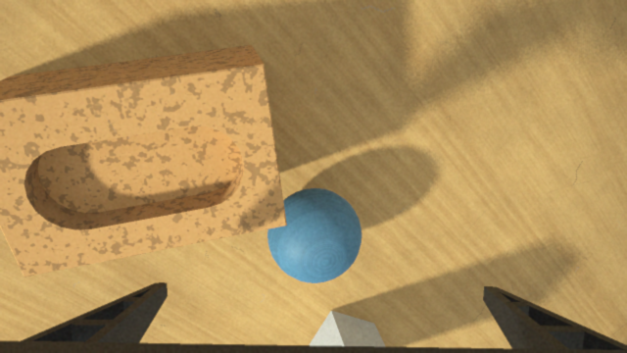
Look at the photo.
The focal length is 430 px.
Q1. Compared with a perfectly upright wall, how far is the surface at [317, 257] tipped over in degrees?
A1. 79

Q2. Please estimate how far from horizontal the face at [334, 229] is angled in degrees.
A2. 37

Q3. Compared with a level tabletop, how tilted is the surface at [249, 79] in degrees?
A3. 0

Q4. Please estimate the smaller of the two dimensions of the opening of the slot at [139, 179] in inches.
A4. 1.2

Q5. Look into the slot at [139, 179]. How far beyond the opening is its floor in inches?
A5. 0.5

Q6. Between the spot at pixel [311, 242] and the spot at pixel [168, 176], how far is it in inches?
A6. 2.4

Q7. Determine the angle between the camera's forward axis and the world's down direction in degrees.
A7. 27

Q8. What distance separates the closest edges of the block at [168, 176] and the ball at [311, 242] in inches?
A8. 0.2

